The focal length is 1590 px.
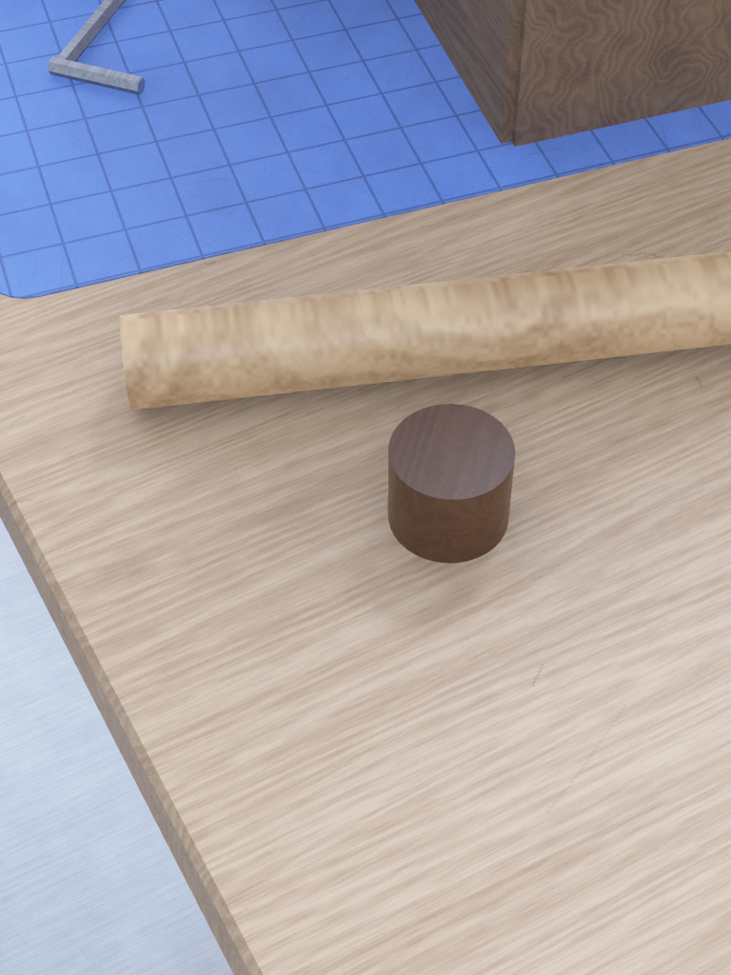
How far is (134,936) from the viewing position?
1.278 meters

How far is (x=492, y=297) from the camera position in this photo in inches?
16.19

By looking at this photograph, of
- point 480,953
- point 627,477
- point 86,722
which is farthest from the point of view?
point 86,722

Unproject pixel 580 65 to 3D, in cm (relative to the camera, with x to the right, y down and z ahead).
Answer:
(6.4, -12.6, 47.4)

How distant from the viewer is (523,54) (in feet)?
1.522

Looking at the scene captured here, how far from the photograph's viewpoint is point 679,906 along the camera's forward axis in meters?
0.331

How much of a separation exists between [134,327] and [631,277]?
13.0cm

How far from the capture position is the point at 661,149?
48.8cm

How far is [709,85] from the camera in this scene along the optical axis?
496 mm

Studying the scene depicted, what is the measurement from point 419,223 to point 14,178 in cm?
12.4

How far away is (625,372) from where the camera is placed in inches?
16.88

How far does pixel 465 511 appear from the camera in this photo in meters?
0.373

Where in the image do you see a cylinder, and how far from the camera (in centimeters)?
(450, 482), 37.3 centimeters

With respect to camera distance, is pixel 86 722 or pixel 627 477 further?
pixel 86 722

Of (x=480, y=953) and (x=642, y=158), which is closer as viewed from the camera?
(x=480, y=953)

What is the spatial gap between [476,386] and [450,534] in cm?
6.1

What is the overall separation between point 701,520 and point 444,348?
0.079 metres

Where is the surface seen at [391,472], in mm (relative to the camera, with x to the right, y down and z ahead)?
(6, -4, 378)
